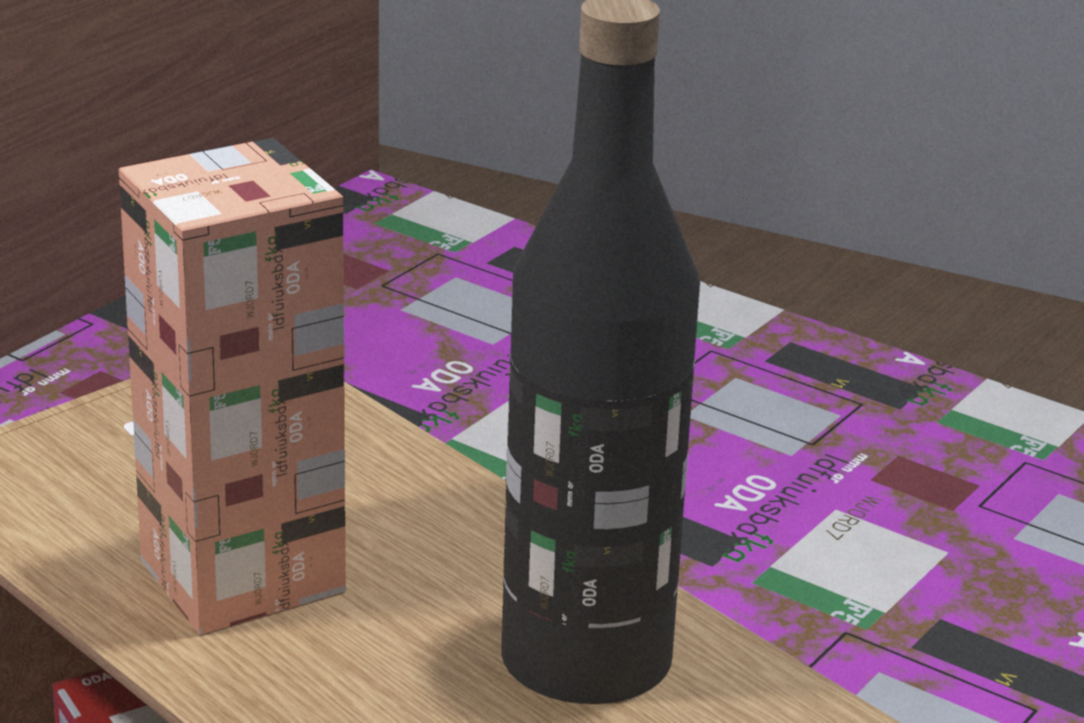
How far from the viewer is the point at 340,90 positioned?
2.12m

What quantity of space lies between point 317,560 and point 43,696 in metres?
0.29

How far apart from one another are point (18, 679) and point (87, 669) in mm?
45

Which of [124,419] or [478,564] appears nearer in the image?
[478,564]

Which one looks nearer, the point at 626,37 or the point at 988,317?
the point at 626,37

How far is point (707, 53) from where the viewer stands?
401.0 cm

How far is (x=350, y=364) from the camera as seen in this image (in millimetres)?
1875

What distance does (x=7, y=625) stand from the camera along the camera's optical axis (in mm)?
1260

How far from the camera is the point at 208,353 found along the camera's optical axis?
3.283 feet

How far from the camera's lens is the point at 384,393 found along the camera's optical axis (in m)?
1.84

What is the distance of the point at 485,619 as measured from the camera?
3.554 ft

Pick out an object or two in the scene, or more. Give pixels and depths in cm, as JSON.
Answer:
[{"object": "bottle", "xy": [600, 394], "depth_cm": 95.7}]

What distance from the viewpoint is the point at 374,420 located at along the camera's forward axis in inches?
48.58

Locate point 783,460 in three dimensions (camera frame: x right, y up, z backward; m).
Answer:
(0.178, -0.073, -1.770)

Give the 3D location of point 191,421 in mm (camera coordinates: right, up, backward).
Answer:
(-147, -25, -1011)

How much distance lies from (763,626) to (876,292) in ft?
7.83

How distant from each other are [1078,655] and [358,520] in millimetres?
615

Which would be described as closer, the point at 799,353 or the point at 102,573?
the point at 102,573
